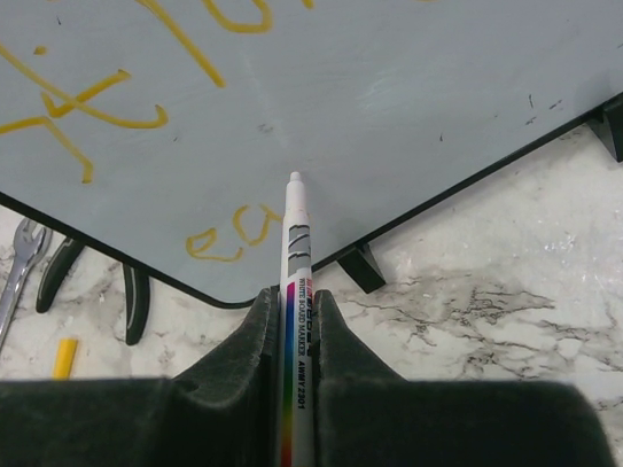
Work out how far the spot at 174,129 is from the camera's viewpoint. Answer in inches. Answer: 6.9 in
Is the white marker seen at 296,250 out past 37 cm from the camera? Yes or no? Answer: No
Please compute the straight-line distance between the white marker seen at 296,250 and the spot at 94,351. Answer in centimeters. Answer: 28.0 cm
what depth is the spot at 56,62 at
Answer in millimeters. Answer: 148 mm
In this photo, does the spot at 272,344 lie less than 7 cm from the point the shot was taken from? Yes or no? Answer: No
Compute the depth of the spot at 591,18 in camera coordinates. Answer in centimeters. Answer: 17.4 cm
